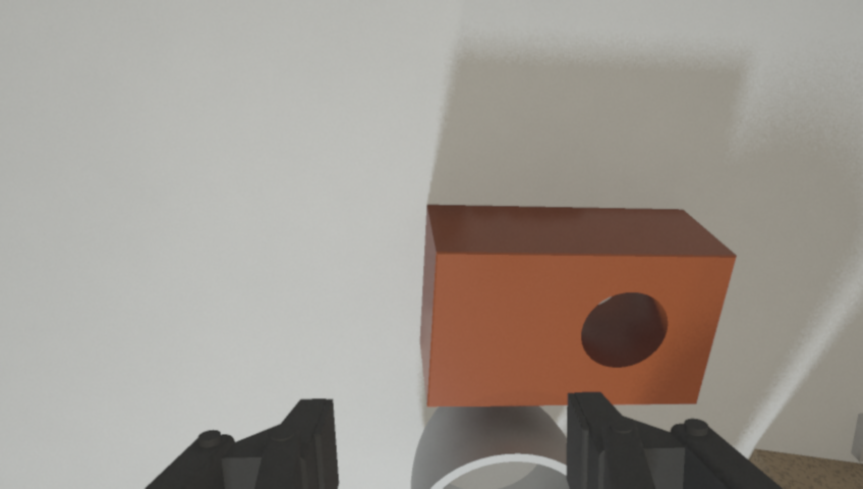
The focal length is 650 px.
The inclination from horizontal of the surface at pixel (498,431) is 88 deg.
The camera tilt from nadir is 25 deg.
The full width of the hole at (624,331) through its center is 28 millimetres.
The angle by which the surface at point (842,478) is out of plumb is 0 deg.
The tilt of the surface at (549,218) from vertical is 0 deg.
